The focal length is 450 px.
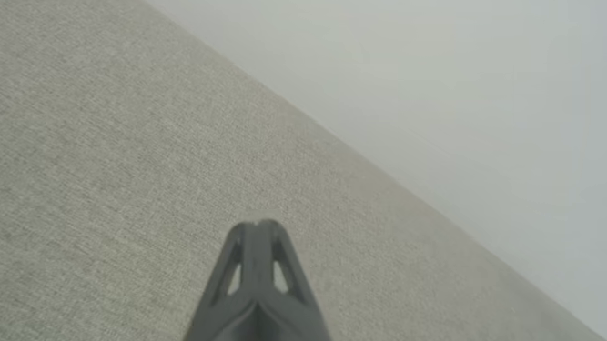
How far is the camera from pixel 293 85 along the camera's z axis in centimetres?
65.2

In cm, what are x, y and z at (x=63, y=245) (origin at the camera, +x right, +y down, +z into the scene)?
(-10.6, 3.3, 19.0)

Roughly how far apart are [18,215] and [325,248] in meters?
0.185

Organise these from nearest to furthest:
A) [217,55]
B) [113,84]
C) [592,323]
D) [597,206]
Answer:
[113,84] → [217,55] → [597,206] → [592,323]

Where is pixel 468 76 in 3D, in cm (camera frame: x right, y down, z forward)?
(22.4, -12.7, 63.0)

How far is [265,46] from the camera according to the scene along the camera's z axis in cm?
62.9

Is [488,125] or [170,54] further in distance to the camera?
[488,125]

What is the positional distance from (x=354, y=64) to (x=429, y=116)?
13.4 cm

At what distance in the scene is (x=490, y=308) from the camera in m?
0.402

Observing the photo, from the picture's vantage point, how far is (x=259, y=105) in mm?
407

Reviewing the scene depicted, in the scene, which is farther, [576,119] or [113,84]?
[576,119]

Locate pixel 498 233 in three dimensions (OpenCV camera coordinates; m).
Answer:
(0.325, 0.106, 0.754)

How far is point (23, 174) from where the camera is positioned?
0.201 metres

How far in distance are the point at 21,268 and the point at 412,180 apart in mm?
613

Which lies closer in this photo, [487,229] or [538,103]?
[538,103]

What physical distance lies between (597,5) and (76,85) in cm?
60.7

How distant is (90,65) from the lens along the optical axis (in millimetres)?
290

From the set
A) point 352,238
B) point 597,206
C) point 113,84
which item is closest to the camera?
point 113,84

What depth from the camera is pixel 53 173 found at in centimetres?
21.1

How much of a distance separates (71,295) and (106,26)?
0.235m

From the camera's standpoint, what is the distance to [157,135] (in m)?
0.279

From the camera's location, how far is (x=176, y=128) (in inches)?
11.72

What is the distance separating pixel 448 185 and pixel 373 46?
0.253 meters
